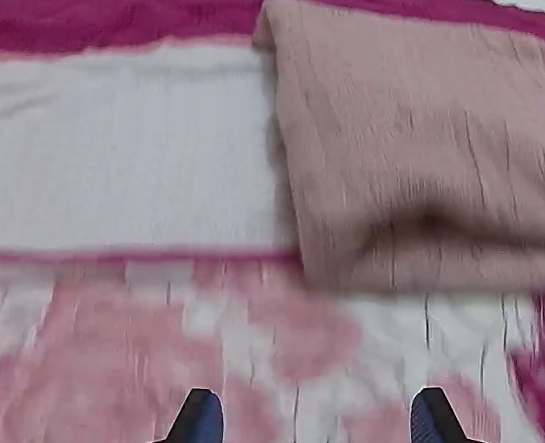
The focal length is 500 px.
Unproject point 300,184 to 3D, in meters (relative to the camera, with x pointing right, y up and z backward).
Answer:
(0.012, 0.016, -0.218)

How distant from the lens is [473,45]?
296 millimetres

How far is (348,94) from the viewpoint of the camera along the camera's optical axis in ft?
0.802

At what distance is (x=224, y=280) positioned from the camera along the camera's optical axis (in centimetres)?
22.0

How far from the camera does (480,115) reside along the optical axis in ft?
0.730

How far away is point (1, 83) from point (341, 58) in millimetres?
244

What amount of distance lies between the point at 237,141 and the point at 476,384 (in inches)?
7.25

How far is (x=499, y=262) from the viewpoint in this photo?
0.230 metres

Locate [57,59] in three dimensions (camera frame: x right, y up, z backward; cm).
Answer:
(-16.5, 12.6, -34.0)

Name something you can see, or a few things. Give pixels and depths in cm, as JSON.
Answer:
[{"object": "bedspread", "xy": [35, 152], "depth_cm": 27.2}]

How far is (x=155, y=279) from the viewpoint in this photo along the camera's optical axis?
0.217 m

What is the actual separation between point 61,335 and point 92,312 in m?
0.017

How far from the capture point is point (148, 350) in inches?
7.69

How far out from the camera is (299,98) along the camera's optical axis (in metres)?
0.252

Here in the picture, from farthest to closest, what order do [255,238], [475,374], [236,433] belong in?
[255,238]
[475,374]
[236,433]

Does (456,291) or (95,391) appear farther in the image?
(456,291)

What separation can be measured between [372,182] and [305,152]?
41 mm

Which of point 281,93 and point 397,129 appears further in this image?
point 281,93
